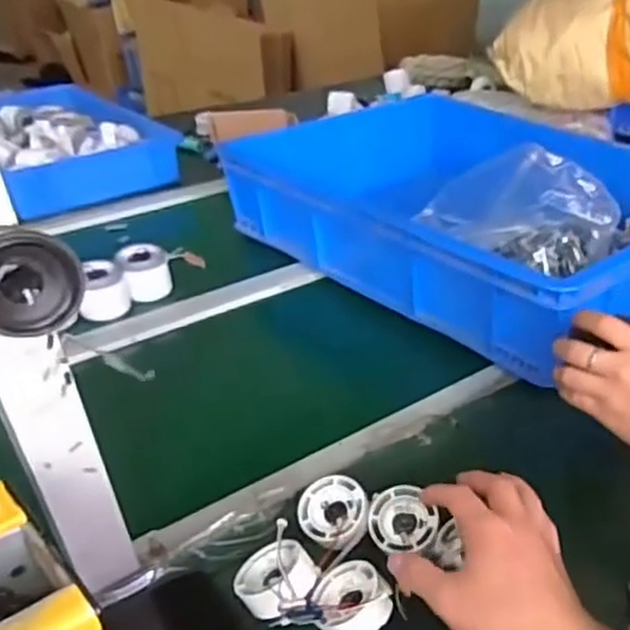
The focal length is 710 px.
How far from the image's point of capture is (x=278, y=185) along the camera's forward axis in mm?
988

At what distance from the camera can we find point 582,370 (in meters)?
0.544

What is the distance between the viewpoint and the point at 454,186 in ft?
2.906

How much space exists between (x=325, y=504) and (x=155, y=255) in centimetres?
48.8

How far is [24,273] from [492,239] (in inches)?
22.13

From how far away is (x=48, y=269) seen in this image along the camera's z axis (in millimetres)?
402

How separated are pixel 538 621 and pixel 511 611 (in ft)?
0.056

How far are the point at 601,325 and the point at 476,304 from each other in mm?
190

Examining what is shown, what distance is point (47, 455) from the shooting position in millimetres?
465

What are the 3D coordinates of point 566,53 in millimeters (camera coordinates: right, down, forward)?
(424, -425, 1209)

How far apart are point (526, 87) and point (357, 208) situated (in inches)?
22.74

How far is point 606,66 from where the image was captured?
1.196m

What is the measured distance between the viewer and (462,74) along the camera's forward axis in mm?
1738

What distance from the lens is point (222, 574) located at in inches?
21.16

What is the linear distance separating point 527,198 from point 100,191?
0.721m

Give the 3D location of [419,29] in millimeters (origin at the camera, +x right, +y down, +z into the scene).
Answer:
(350, -866, 2370)

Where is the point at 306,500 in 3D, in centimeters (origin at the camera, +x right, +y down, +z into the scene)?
(-0.5, 14.8, 55.3)

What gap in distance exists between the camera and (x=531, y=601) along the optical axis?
374 millimetres
